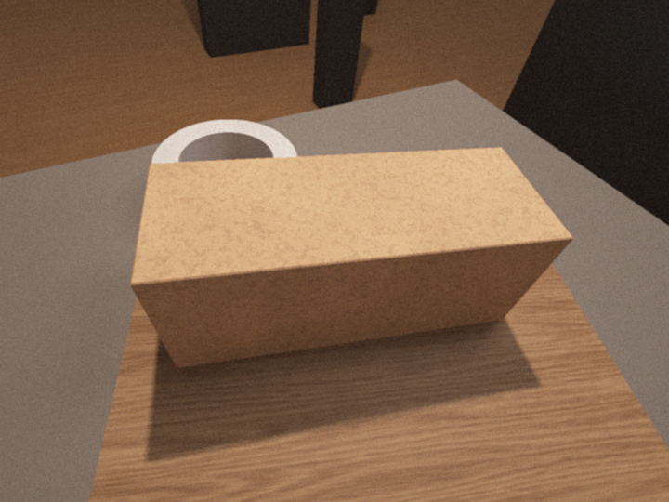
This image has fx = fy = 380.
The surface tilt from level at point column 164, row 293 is 90 degrees.
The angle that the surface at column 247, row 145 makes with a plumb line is 0 degrees.
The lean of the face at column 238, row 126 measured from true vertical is 90 degrees.
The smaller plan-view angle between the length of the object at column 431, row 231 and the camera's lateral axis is 12 degrees.
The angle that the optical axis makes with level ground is 50 degrees.
